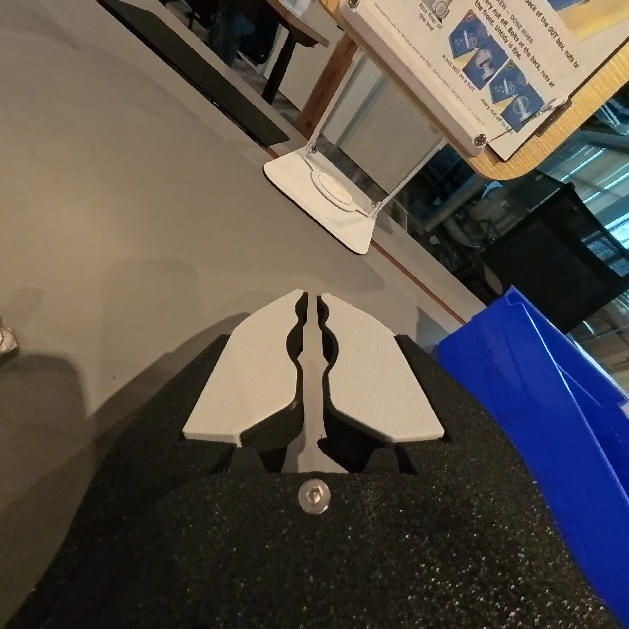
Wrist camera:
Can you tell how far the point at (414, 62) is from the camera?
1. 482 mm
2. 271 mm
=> 2
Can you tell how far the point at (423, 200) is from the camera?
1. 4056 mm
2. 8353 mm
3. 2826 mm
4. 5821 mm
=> 1
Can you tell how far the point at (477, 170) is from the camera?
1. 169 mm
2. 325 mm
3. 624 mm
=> 2
